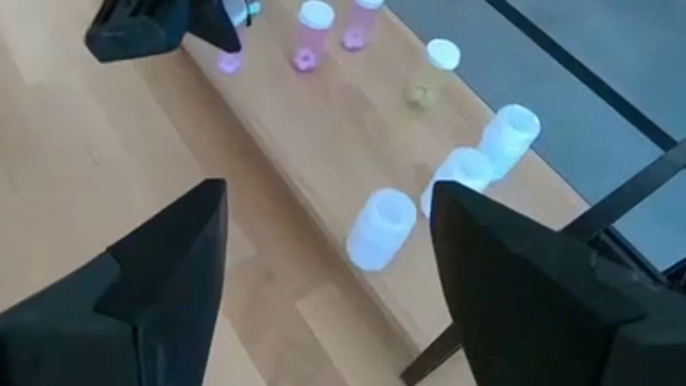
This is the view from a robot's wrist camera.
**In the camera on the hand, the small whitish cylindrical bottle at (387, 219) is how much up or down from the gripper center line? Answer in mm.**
down: 130 mm

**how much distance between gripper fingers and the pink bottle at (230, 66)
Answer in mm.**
385 mm

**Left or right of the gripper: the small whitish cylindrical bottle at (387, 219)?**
right

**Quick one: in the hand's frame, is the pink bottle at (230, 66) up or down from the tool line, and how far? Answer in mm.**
down: 80 mm

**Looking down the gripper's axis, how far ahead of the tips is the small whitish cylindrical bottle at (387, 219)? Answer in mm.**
209 mm

